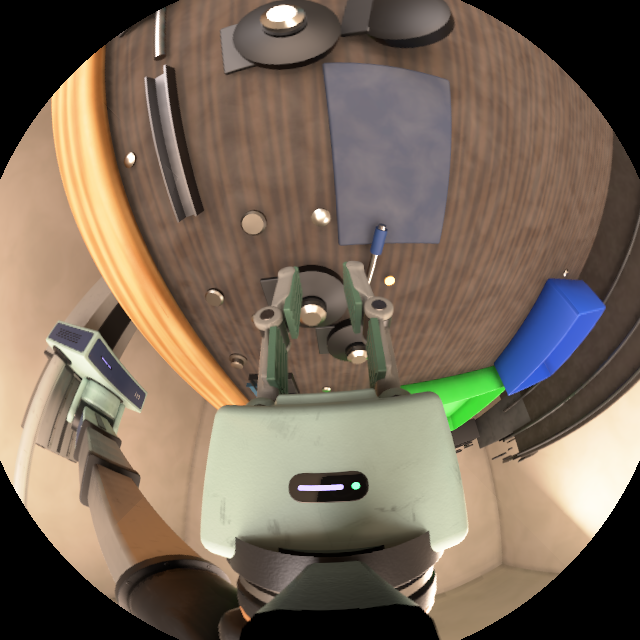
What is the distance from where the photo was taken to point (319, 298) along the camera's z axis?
11.39 inches

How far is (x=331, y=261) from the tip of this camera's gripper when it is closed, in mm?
166

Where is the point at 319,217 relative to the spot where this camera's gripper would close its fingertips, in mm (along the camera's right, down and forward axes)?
(-2, -105, 99)

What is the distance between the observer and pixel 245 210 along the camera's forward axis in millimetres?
229

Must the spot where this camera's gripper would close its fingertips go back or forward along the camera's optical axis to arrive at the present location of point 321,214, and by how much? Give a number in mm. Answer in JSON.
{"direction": "forward", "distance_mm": 96}

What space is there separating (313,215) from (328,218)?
0.019 metres

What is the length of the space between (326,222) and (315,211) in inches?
0.77

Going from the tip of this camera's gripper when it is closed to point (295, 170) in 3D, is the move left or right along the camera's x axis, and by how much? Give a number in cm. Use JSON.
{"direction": "left", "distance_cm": 3.0}

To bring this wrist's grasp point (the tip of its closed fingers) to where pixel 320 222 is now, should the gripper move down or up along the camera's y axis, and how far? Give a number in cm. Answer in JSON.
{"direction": "up", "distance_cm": 10.0}

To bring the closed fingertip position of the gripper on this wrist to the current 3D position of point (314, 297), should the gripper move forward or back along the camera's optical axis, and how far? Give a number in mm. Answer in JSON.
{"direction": "forward", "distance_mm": 152}

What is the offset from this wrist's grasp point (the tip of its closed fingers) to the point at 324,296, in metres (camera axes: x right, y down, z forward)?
(0.005, -0.014, 0.158)

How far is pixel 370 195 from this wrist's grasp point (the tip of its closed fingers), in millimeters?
162

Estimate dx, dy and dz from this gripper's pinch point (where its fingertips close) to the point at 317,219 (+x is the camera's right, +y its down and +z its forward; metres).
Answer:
(-0.005, -0.103, 0.100)

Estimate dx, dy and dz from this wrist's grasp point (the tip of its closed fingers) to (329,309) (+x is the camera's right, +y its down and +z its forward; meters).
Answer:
(0.012, 0.003, 0.175)

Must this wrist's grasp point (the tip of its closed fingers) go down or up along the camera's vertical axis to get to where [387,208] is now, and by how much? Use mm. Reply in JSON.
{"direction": "up", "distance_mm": 118}

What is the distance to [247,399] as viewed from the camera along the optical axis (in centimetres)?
58.2

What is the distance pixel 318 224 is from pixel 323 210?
0.019 meters

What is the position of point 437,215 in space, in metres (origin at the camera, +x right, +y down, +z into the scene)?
(0.156, -0.139, 0.226)

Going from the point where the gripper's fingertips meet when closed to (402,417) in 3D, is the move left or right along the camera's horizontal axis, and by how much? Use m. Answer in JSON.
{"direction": "right", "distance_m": 0.021}

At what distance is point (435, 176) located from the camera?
0.189m
